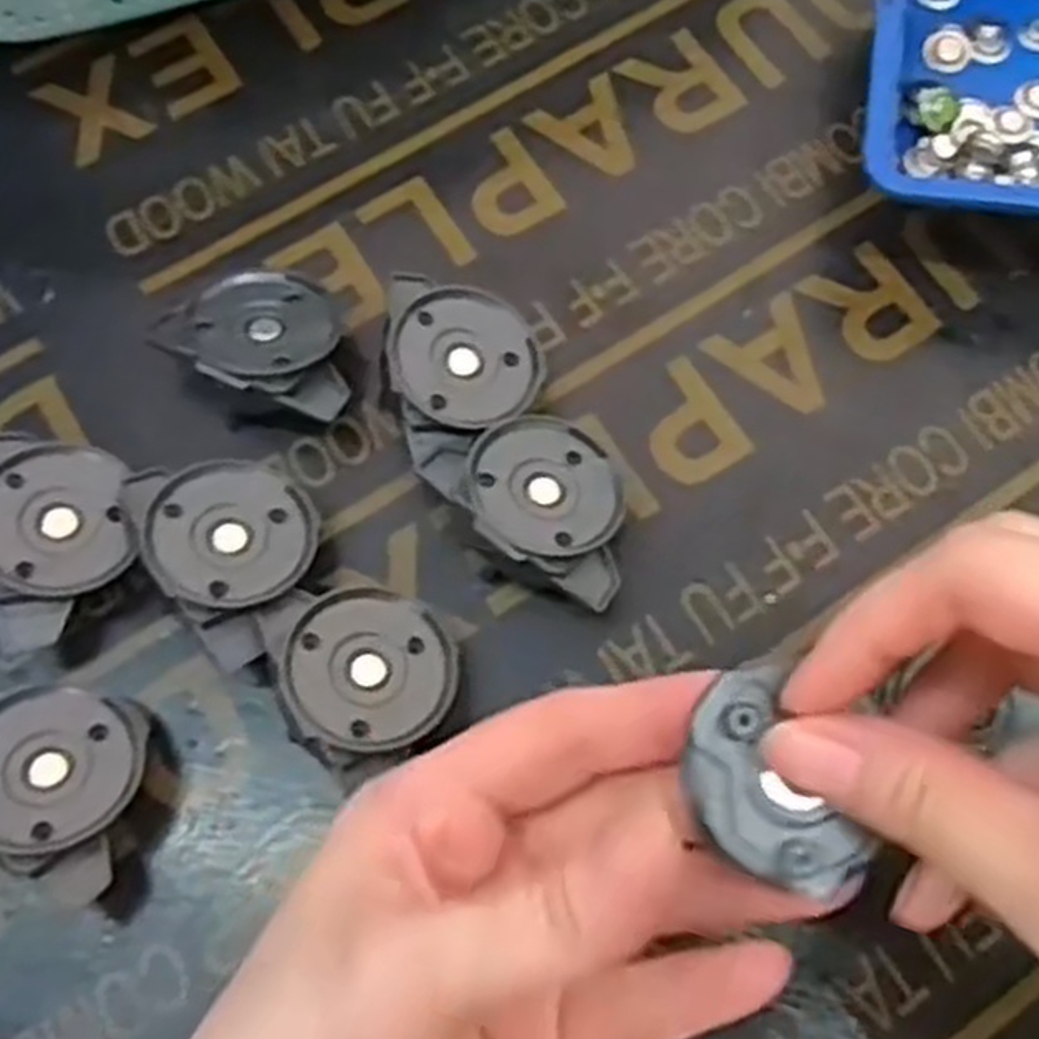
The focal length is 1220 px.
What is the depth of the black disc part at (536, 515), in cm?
32.7
